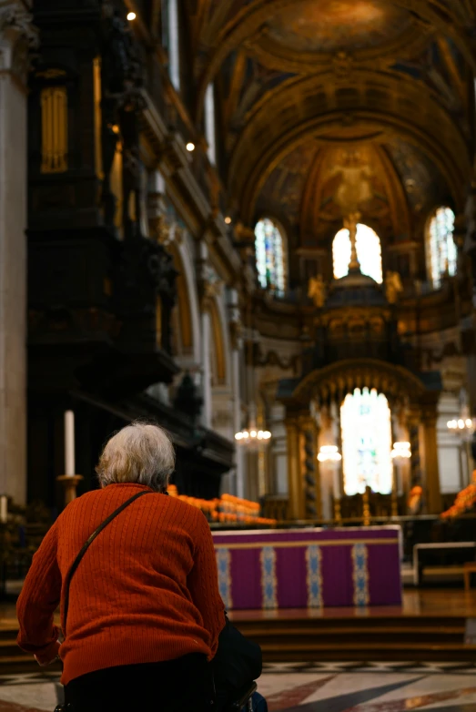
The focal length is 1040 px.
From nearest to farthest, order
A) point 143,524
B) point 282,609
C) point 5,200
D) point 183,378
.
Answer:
point 143,524, point 282,609, point 5,200, point 183,378

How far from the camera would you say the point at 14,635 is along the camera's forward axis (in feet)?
25.8

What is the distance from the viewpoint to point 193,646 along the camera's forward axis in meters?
2.57

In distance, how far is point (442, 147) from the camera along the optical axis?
104ft

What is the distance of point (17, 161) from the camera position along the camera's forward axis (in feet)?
40.1

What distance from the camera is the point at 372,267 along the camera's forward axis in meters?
36.5

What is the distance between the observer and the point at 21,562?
418 inches

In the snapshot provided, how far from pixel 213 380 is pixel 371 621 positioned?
20148 millimetres

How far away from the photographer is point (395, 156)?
34844 mm

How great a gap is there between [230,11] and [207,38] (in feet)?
3.27

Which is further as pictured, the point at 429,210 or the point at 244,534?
the point at 429,210

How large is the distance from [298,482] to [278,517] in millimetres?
1383

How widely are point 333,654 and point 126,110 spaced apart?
8174 mm

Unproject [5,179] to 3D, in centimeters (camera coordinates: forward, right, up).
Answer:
(1199, -267, 202)

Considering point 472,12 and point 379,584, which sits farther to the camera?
point 472,12

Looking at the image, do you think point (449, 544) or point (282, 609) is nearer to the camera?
point (282, 609)

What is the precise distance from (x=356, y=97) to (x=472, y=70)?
5.75 meters

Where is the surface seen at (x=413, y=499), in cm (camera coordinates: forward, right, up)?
(2027, 341, -278)

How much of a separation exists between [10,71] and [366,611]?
7.38 metres

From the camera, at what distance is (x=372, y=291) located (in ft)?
106

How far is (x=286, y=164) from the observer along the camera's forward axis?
35.1 m

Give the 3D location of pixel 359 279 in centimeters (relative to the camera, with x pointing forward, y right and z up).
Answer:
(3259, 378, 237)

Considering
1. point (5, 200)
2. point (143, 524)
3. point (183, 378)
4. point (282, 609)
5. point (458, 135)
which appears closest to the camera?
point (143, 524)
